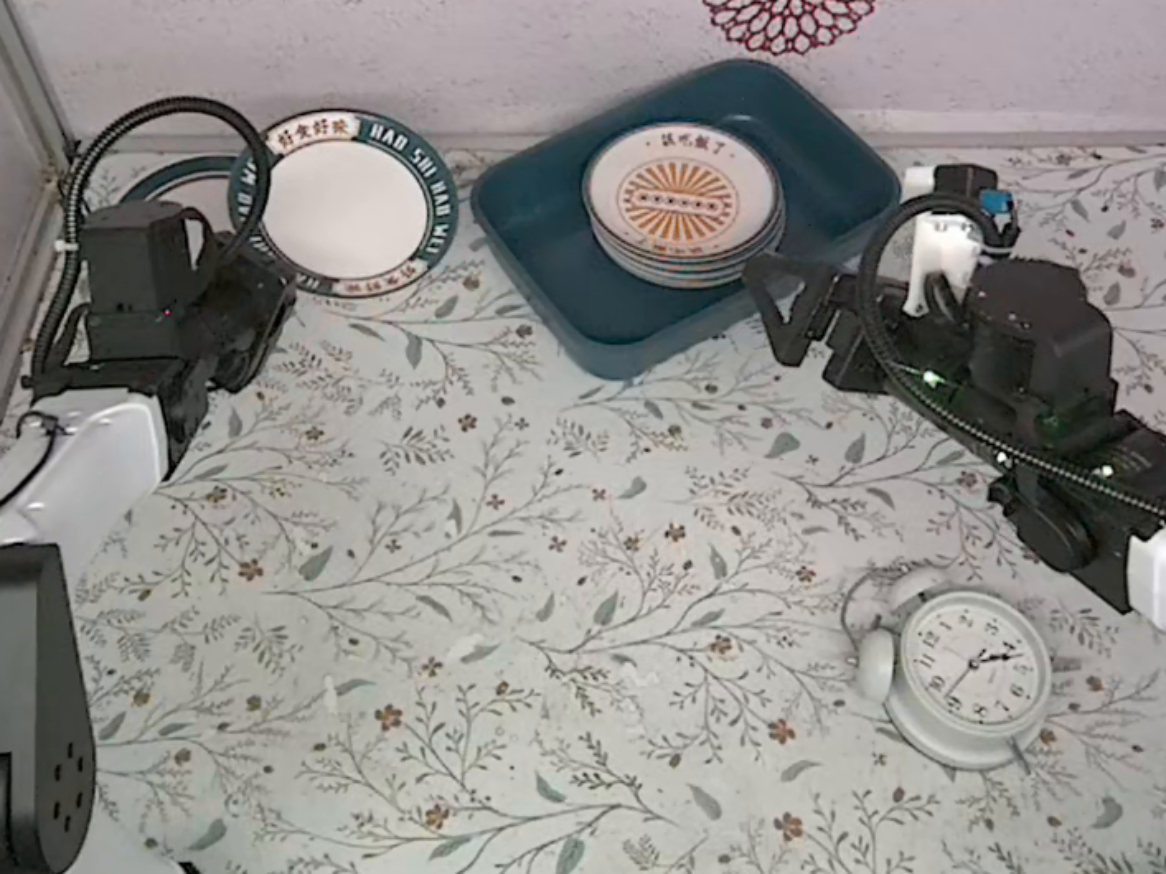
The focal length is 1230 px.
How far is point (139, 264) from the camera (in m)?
0.71
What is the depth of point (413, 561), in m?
0.95
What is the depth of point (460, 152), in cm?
124.0
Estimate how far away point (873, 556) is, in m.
0.95
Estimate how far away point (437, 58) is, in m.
1.21
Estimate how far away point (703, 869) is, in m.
0.81
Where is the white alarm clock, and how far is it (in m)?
(962, 675), 0.851 m
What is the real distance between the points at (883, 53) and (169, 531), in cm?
79.8
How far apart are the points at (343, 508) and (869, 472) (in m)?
0.43
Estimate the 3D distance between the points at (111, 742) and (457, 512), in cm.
29.5
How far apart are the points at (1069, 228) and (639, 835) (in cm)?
70.0
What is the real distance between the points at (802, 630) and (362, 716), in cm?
32.8
